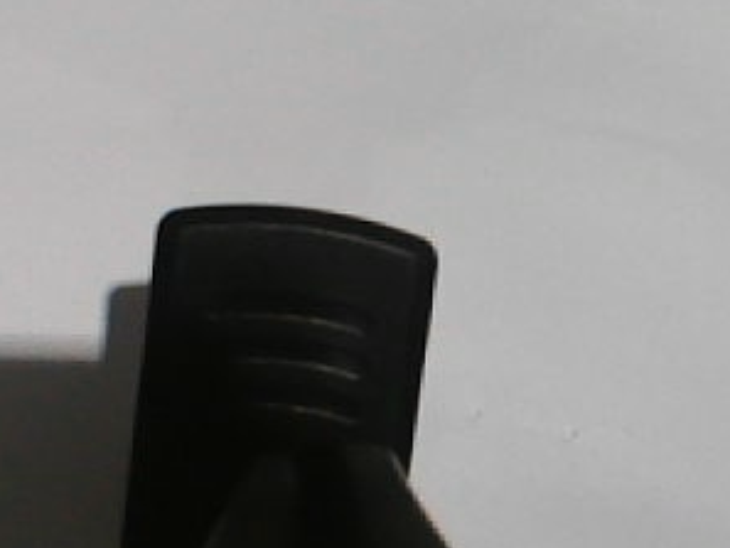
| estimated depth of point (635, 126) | 236 mm |
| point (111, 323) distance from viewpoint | 217 mm |
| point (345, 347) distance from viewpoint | 142 mm |
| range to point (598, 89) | 237 mm |
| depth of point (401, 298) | 141 mm |
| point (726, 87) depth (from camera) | 240 mm |
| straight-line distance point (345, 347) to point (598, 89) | 116 mm |
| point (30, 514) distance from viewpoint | 206 mm |
